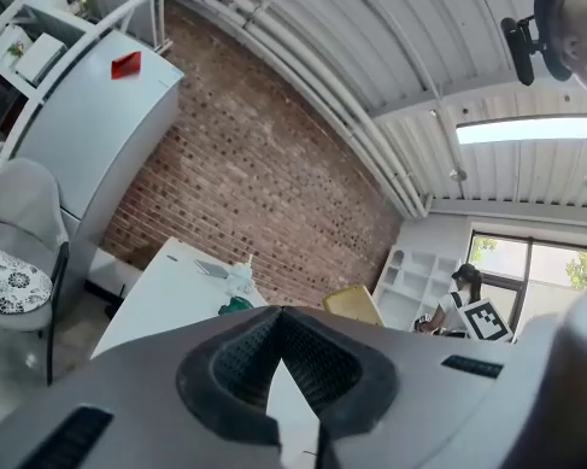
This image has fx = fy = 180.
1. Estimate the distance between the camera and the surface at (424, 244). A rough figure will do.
~2.7 meters
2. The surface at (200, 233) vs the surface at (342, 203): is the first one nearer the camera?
Yes
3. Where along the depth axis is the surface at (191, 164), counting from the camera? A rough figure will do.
~1.3 meters
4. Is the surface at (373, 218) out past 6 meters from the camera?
No
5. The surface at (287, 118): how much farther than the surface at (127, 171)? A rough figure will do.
~0.9 meters
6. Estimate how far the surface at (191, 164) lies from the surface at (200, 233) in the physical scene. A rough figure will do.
~0.6 meters
